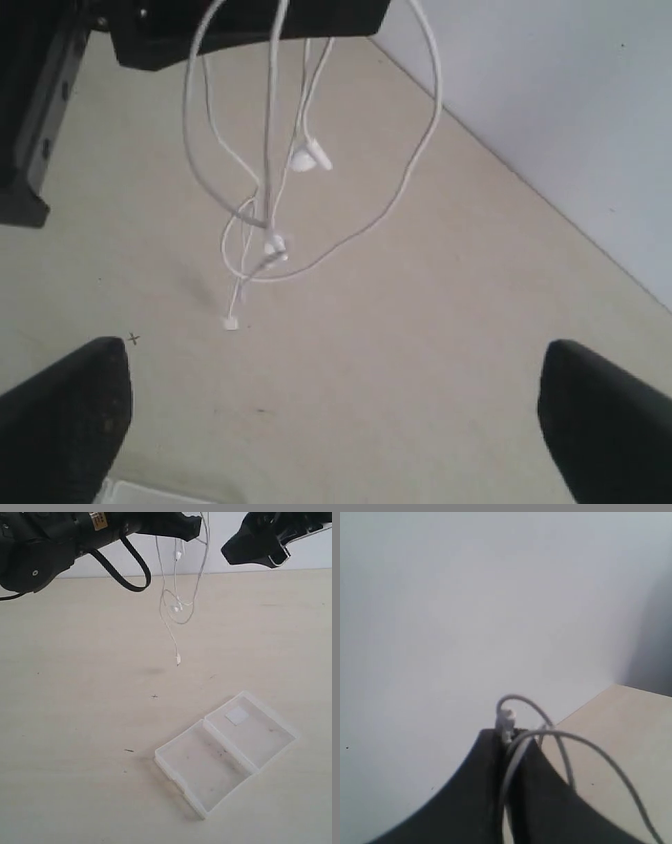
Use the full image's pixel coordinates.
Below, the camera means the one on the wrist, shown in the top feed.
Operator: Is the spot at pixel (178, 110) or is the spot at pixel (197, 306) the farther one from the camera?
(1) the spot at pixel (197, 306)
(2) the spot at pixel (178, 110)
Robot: (2) the spot at pixel (178, 110)
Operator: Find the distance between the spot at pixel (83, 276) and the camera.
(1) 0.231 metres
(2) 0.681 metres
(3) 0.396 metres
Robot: (3) 0.396 metres
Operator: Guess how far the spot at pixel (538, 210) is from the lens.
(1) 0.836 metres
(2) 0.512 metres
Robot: (2) 0.512 metres
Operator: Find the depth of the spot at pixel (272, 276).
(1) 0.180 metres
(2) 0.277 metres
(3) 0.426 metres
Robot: (3) 0.426 metres
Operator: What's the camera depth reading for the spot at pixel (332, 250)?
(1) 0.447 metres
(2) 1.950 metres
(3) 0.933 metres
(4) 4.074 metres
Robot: (1) 0.447 metres
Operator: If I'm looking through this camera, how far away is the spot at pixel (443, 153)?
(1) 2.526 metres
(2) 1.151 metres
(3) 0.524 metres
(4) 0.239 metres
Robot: (3) 0.524 metres
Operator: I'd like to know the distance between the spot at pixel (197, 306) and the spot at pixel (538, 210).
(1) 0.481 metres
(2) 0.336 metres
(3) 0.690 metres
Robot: (2) 0.336 metres
